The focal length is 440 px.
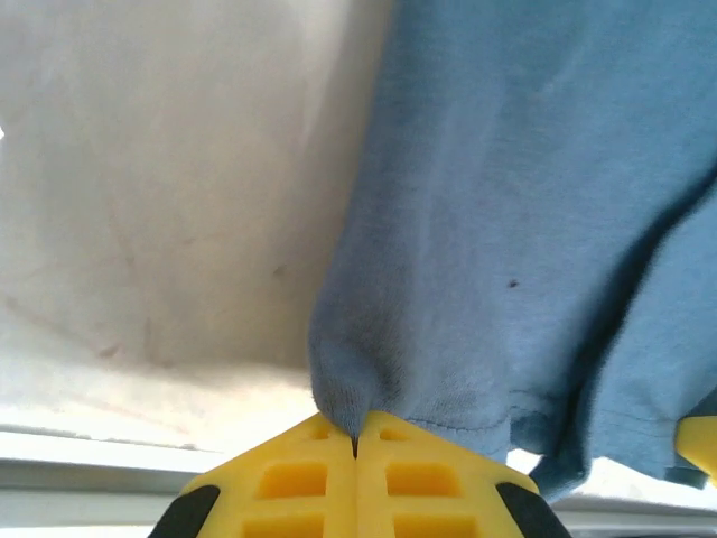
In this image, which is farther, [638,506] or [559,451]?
[638,506]

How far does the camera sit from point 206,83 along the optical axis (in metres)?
0.066

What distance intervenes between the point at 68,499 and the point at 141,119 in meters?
0.094

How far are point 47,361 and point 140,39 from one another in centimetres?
6.1

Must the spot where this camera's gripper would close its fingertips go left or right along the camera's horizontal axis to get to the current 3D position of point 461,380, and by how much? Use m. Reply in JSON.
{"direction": "right", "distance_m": 0.027}

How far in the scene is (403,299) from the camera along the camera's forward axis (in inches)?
3.65

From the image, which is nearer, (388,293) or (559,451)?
(388,293)

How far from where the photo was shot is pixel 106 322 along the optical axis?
3.23 inches

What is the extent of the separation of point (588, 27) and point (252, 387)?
10.2cm

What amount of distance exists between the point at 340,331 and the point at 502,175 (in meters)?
0.048

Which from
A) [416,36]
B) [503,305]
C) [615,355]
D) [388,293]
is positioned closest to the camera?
[416,36]

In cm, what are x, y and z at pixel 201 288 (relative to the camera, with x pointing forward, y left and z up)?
(8.5, 2.9, -0.3)

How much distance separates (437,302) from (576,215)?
1.64 inches

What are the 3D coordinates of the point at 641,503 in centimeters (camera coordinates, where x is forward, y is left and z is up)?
(29.2, -19.4, -15.6)

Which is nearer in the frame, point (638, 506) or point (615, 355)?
point (615, 355)

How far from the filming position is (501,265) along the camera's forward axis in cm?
10.7

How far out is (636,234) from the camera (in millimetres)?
118

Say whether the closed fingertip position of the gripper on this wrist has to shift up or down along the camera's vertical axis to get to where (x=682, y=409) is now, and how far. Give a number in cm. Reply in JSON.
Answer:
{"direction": "down", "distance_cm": 2.1}

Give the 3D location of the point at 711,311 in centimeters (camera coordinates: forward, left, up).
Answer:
(14.6, -12.1, -1.4)

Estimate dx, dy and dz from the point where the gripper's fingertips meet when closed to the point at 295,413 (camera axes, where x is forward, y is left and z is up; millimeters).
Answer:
(22, 16, -2)

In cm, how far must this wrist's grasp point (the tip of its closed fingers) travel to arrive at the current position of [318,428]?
1.5

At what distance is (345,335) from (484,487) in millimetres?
40

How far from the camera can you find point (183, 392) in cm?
9.8

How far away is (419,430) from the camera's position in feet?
0.261

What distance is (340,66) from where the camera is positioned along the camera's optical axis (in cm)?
7.1

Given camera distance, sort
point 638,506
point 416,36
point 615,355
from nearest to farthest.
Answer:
1. point 416,36
2. point 615,355
3. point 638,506

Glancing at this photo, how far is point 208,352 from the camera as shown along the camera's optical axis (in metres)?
0.094
